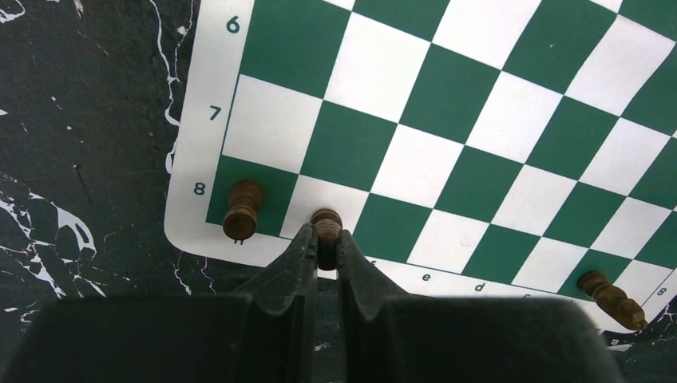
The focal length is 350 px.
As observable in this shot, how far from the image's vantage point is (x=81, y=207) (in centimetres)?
16.1

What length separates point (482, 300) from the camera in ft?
0.110

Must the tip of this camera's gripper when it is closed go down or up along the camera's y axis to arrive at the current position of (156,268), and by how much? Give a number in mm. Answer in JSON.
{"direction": "down", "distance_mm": 21}

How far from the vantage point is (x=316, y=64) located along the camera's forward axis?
5.72 inches

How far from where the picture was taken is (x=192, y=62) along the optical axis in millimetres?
139

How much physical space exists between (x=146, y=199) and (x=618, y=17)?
9.08 inches

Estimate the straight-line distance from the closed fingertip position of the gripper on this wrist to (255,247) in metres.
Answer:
0.050

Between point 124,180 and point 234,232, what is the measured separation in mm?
62

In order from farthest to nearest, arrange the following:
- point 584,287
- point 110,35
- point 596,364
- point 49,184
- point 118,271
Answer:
point 584,287
point 118,271
point 49,184
point 110,35
point 596,364

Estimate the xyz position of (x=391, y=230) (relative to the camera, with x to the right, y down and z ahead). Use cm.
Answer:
(3.2, 1.9, 18.7)

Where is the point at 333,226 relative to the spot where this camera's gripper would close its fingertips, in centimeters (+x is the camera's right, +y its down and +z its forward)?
(0.3, -0.3, 1.5)

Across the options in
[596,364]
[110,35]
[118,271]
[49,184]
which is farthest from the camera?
[118,271]

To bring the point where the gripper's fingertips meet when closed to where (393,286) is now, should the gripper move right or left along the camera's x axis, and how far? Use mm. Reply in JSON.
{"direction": "right", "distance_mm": 18}

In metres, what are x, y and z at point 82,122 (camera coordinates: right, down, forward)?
(-0.106, -0.031, 0.145)

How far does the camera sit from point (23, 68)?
0.134 metres

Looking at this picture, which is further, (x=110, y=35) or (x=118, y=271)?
(x=118, y=271)

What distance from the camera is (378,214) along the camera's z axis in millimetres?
181

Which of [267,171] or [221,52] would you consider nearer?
[221,52]

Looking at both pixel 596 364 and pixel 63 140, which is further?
pixel 63 140

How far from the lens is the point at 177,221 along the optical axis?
169 millimetres

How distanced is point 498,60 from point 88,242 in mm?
213

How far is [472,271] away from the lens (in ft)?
0.677

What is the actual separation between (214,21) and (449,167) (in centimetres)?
12.5

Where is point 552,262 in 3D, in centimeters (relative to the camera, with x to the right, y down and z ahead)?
(13.6, 4.2, 21.1)

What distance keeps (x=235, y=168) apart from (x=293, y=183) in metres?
0.028

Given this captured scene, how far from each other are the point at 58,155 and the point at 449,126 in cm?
17.8

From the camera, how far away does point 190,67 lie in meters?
0.140
